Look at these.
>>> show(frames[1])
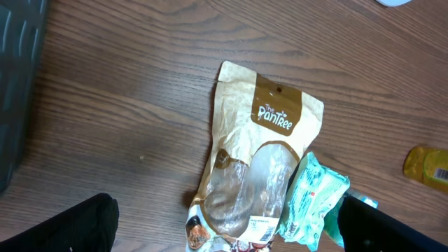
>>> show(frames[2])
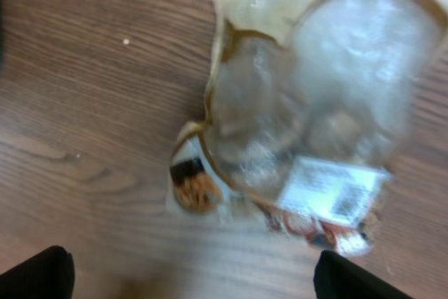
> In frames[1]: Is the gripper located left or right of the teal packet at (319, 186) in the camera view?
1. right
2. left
2.
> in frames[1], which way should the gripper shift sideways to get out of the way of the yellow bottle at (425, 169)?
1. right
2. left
2.
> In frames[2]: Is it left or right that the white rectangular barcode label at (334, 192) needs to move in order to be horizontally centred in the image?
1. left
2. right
1.
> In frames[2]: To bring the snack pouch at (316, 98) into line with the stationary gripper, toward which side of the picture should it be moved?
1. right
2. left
2.
